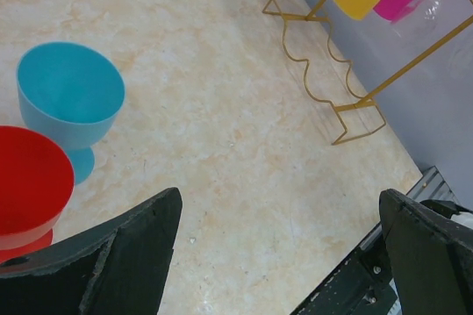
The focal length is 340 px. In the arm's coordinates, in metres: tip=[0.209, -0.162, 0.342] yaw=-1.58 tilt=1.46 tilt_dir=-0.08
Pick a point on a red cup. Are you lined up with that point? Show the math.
Red cup: at (32, 169)
Going straight down, the gripper lands at: (137, 303)
Error right in the image ≈ -0.124 m
Error up in the image ≈ 0.075 m
Image right, in the arm's axes = (cos(yaw), sin(yaw)) = (cos(-1.58), sin(-1.58)) = (-0.009, -1.000)
Image up, in the arm's axes = (-sin(yaw), cos(yaw)) = (1.000, -0.009)
Move = error right × image right + error up × image up = -0.124 × (-0.009, -1.000) + 0.075 × (1.000, -0.009) = (0.076, 0.123) m
Target = tip + move = (0.209, -0.162) + (0.076, 0.123) = (0.285, -0.039) m
Distance to move = √(0.076² + 0.123²) = 0.145 m
Lined up (within 0.02 m)? 0.145 ≥ 0.02, so no
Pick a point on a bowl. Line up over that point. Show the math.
Bowl: at (72, 89)
Going straight down, the gripper lands at: (137, 303)
Error right in the image ≈ -0.124 m
Error up in the image ≈ 0.174 m
Image right, in the arm's axes = (cos(yaw), sin(yaw)) = (cos(-1.58), sin(-1.58)) = (-0.009, -1.000)
Image up, in the arm's axes = (-sin(yaw), cos(yaw)) = (1.000, -0.009)
Move = error right × image right + error up × image up = -0.124 × (-0.009, -1.000) + 0.174 × (1.000, -0.009) = (0.175, 0.122) m
Target = tip + move = (0.209, -0.162) + (0.175, 0.122) = (0.384, -0.040) m
Distance to move = √(0.175² + 0.122²) = 0.213 m
Lined up to begin with (within 0.02 m)? 0.213 ≥ 0.02, so no
